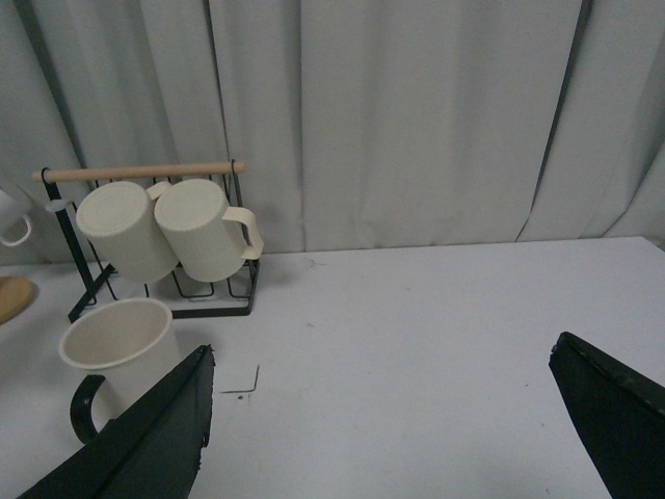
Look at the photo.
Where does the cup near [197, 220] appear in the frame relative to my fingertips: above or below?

Above.

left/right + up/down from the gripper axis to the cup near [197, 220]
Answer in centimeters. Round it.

15 centimeters to the left / 11 centimeters down.

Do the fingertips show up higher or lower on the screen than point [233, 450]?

Higher.

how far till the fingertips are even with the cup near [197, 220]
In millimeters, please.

306 millimeters.

